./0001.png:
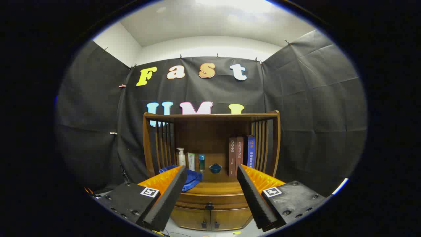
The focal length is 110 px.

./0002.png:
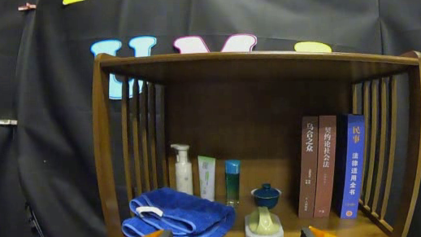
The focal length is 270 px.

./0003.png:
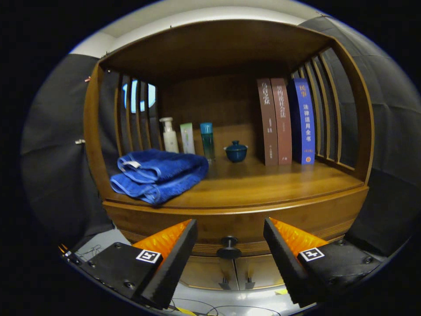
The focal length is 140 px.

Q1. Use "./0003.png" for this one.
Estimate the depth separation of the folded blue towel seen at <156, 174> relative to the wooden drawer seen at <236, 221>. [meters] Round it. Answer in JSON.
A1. {"value_m": 0.06}

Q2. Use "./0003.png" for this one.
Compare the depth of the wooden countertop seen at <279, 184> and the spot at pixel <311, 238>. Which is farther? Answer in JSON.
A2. {"value": "wooden countertop seen at <279, 184>"}

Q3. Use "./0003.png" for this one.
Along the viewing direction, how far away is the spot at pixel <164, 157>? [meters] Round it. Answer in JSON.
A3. {"value_m": 0.32}

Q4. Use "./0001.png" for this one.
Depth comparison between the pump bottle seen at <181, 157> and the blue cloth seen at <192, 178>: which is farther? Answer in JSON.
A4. {"value": "pump bottle"}

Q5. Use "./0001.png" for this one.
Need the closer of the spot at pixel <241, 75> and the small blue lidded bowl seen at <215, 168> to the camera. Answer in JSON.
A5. {"value": "small blue lidded bowl seen at <215, 168>"}

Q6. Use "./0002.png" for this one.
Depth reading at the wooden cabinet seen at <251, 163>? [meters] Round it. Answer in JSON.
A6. {"value_m": 0.73}

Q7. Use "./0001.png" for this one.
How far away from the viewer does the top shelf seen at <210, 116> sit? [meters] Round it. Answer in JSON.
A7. {"value_m": 0.40}

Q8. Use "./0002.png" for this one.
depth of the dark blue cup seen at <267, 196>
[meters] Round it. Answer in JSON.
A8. {"value_m": 0.59}

